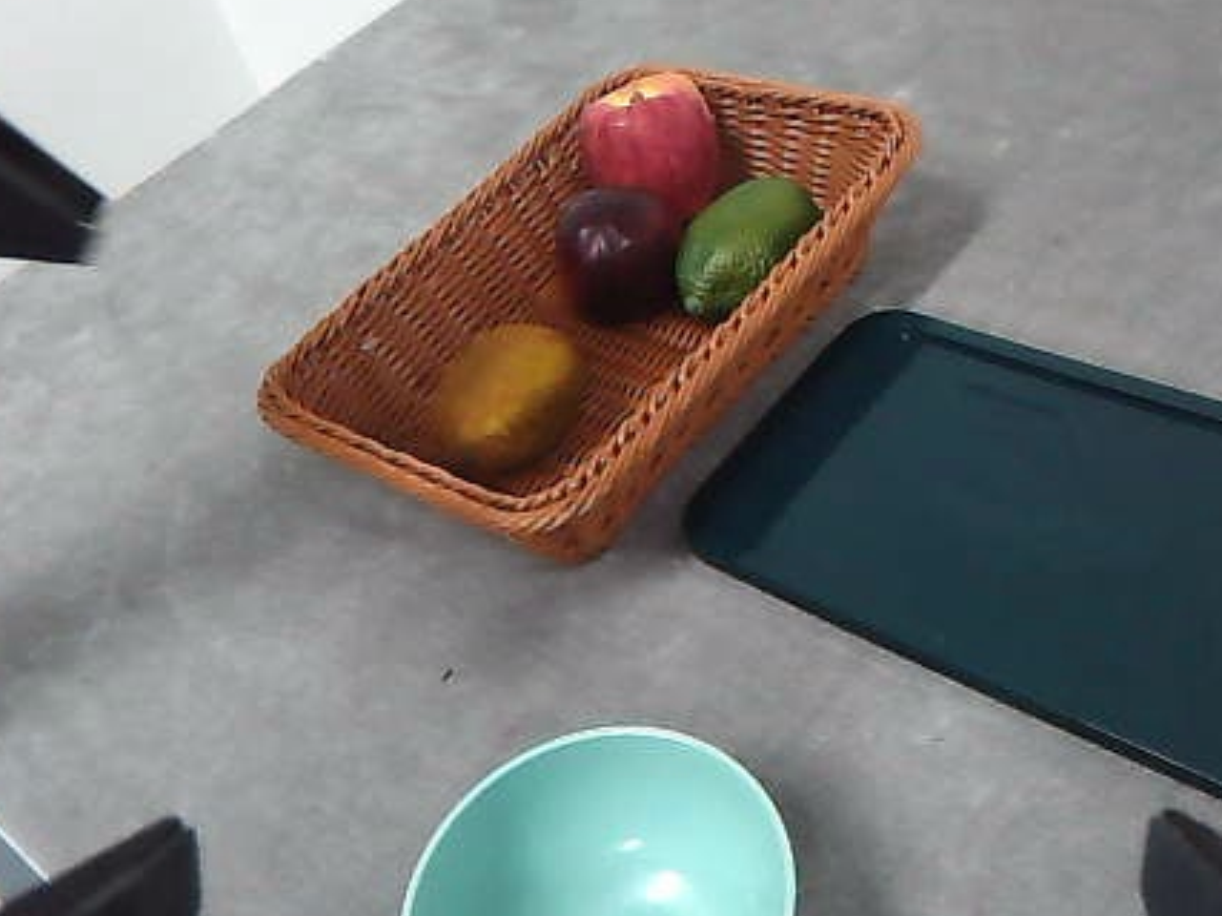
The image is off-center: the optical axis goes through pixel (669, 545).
xyz of the red apple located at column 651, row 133 relative to the camera, in cm, axes x forward, y left, z up.
(61.4, 0.9, 19.6)
